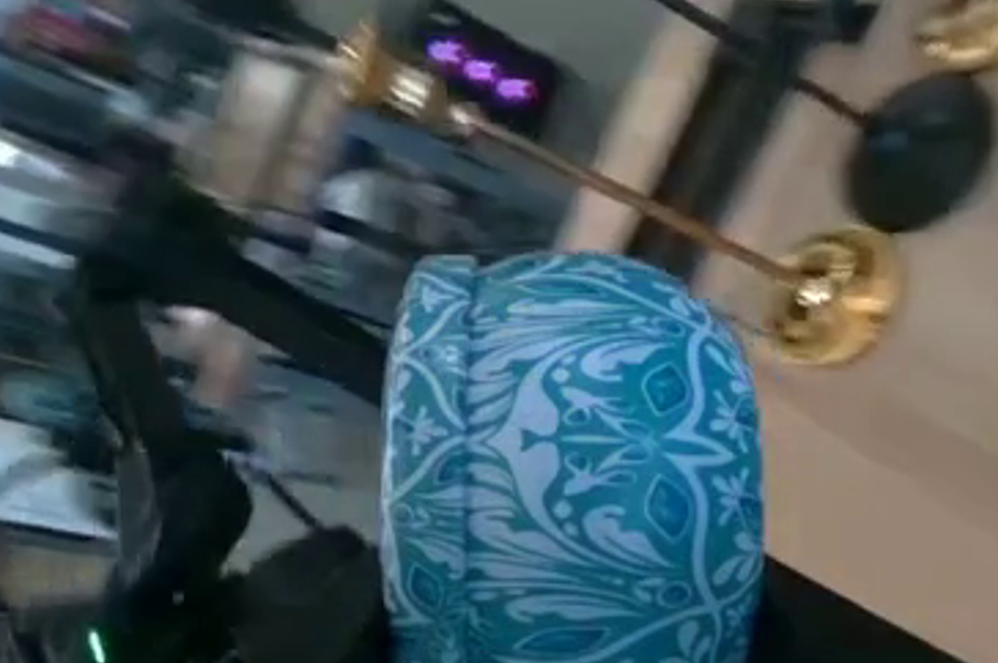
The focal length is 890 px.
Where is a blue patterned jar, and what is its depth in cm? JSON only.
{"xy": [574, 505], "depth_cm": 8.5}
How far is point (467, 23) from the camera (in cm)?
250.6
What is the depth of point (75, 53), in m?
3.131
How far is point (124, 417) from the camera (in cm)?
52.7
